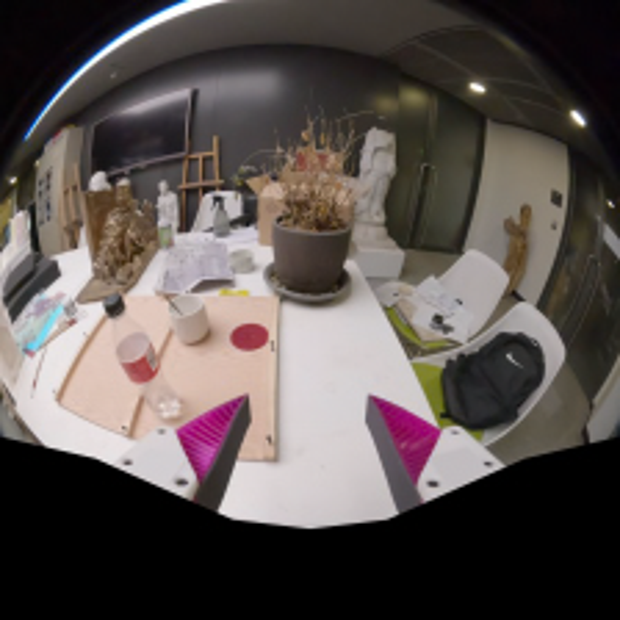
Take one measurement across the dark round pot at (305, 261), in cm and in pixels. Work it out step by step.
Physical span: about 19.0 cm
Edges: (275, 254), (344, 262)
Span in the image = sqrt((344 - 275)^2 + (262 - 254)^2) = 69 px
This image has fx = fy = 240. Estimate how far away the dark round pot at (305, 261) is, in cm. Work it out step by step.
Depth = focal length * physical span / span in the image = 240 * 19.0 / 69 = 66.1 cm
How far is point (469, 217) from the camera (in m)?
3.064
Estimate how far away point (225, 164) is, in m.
2.095
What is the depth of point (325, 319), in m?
0.633
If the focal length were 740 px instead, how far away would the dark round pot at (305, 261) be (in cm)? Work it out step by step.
Depth = focal length * physical span / span in the image = 740 * 19.0 / 69 = 203.8 cm
